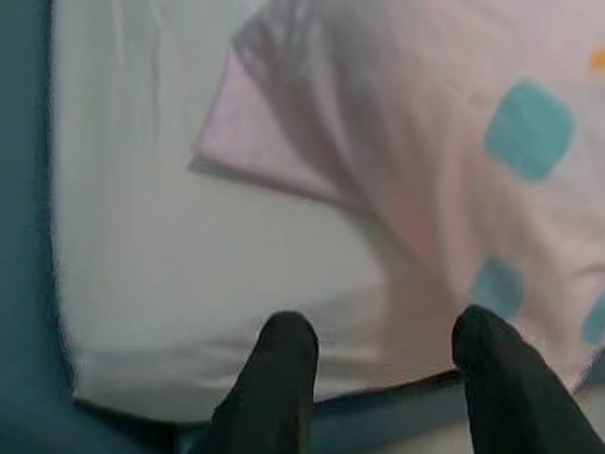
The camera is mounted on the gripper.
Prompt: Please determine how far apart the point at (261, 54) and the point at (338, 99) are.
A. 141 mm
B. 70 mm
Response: B

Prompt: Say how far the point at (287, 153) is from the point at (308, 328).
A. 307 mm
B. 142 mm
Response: A

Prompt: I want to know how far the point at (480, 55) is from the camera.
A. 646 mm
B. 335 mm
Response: B

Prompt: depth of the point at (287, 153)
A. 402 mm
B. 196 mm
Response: A

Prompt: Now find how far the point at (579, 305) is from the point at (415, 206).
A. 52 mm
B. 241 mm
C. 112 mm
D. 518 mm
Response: C

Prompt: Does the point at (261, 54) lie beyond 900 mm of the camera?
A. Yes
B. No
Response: B

